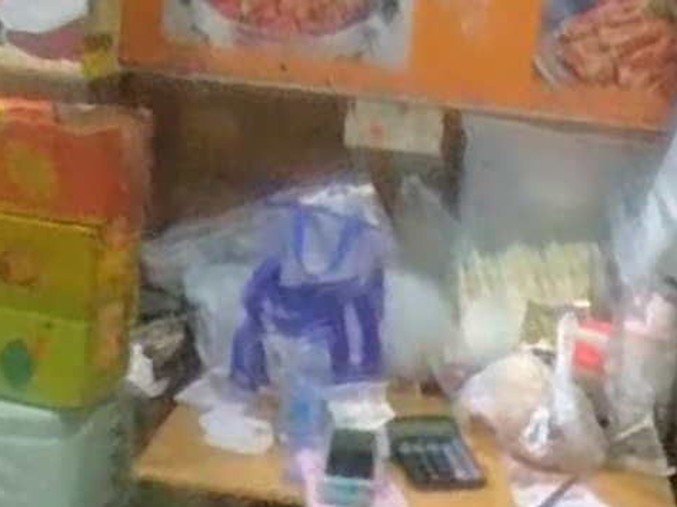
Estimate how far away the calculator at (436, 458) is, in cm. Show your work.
Edge pixels: (389, 424), (485, 483)
Physical span ≈ 16.4 cm
Apparent span = √((485 - 389)² + (483 - 424)²) = 113 px
Focal length ≈ 1090 px
Depth = focal length · physical span / apparent span = 1090 · 16.4 / 113 = 158.2 cm
